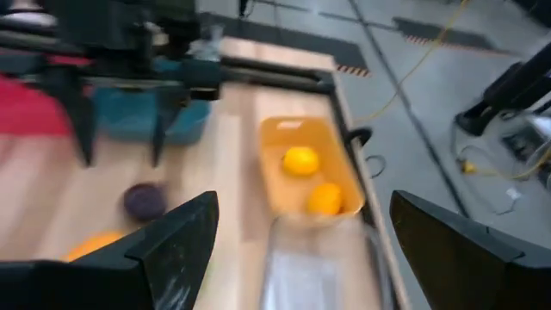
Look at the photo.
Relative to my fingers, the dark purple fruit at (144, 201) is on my left.
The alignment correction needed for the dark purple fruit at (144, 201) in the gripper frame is 198 millimeters left and 136 millimeters down.
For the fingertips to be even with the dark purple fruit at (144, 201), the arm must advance 245 millimeters.
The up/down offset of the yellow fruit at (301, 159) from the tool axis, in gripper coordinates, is 126 millimeters down.
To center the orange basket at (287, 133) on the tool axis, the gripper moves 5 millimeters right and 88 millimeters down.
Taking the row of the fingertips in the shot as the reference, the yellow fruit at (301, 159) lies above it.
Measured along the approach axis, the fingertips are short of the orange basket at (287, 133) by 427 millimeters.
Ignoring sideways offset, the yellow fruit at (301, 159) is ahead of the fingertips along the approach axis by 381 millimeters.
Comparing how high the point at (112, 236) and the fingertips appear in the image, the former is lower.
